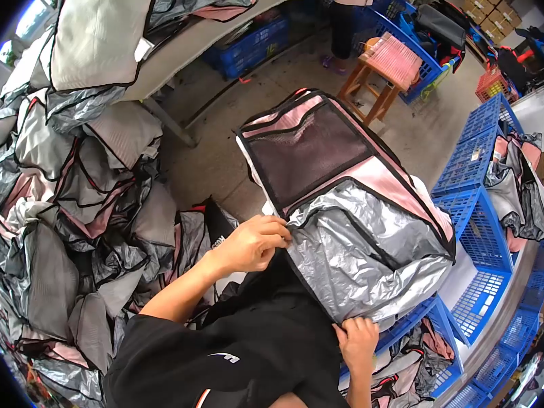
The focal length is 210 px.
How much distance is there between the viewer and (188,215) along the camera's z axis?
3.429 feet

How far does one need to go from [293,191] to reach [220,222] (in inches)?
29.60

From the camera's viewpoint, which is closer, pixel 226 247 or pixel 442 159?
pixel 226 247

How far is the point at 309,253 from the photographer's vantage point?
412mm

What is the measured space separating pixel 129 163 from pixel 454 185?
1625 millimetres

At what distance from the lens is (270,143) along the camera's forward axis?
0.39 meters

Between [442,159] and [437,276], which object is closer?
[437,276]

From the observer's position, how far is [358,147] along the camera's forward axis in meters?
0.40

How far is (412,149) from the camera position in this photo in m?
1.13

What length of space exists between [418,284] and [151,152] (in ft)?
3.07

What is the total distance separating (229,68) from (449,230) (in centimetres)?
144.1

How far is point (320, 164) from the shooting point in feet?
1.36

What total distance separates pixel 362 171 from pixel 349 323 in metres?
0.34

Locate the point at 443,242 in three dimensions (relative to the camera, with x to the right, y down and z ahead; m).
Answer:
(0.424, 0.099, 0.380)

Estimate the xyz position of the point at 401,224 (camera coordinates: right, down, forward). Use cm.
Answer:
(26.6, 4.4, 36.8)

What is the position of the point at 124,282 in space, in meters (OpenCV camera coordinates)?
(-0.624, 0.330, 0.668)

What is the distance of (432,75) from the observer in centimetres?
80.2

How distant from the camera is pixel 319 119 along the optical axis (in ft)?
1.34

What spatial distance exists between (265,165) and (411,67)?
81.2 centimetres

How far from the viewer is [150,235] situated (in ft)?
2.62
